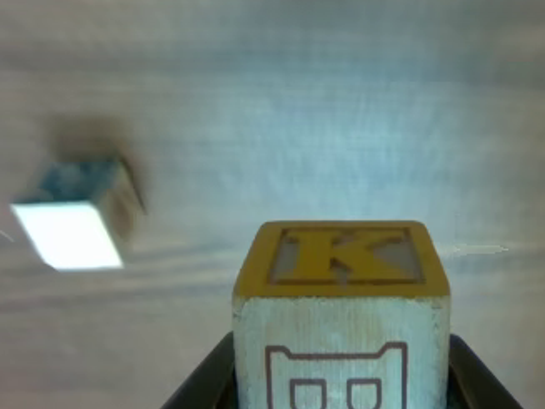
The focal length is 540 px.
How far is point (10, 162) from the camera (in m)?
0.211
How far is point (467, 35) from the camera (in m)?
0.176
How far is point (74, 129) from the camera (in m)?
0.200
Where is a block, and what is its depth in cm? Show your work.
Pixel: (340, 299)
Edge pixels: (235, 345), (447, 345)
Size in pixels = 447 − 235 = 212 px
Real size ≈ 2.8 cm
Distance from the camera = focal length × real size / size in pixels = 540 × 2.8 / 212 = 7.1 cm
